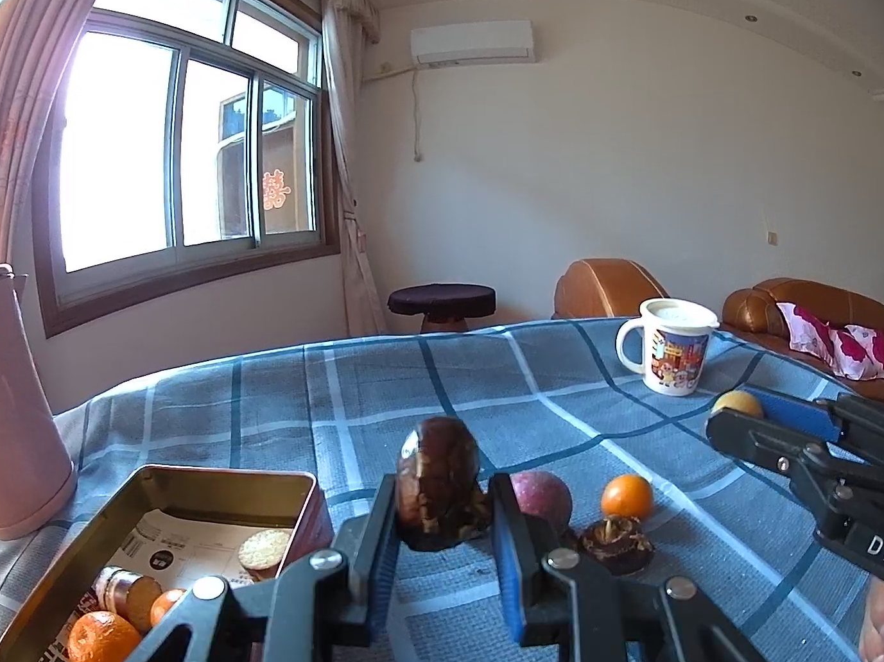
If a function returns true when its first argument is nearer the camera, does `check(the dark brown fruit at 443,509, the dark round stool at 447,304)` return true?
yes
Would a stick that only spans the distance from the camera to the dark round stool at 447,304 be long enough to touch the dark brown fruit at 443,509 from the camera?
yes
